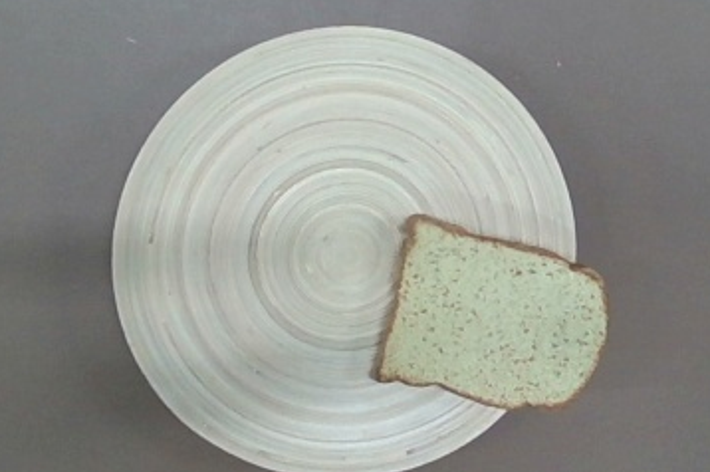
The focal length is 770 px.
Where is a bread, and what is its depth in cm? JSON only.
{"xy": [498, 322], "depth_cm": 50.6}
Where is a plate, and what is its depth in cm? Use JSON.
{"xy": [278, 179], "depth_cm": 50.1}
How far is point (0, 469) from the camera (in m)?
0.526
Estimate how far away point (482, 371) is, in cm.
51.2
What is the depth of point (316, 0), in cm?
49.1
